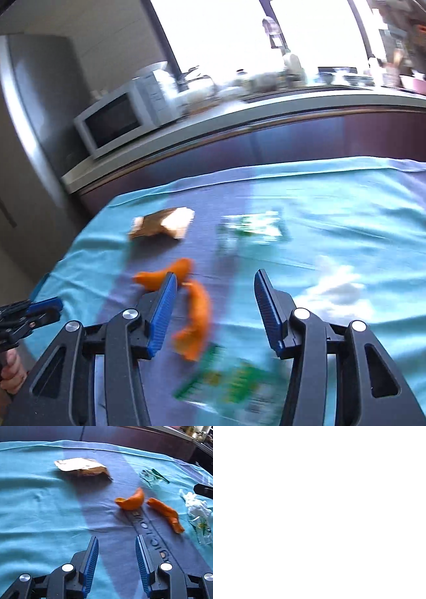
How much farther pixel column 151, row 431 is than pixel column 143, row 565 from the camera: 78.1cm.
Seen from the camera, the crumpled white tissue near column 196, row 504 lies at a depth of 27.6cm.
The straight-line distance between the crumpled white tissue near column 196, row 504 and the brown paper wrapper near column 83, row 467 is 24.6cm.
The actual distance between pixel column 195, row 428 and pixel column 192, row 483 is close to 178.6cm.
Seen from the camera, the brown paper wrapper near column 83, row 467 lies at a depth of 24.7cm.
